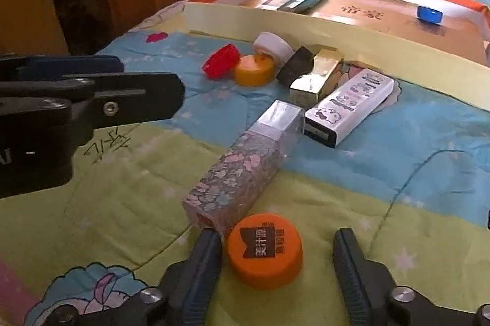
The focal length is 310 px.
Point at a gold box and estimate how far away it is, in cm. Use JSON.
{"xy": [318, 76], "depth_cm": 19.4}
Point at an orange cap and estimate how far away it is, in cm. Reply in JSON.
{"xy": [266, 250], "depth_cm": 11.4}
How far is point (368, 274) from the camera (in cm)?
9.0
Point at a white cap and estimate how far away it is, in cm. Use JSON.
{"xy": [273, 46], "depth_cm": 21.4}
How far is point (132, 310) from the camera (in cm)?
6.8
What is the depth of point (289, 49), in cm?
21.8
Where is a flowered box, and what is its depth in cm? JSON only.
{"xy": [246, 165], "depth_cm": 13.7}
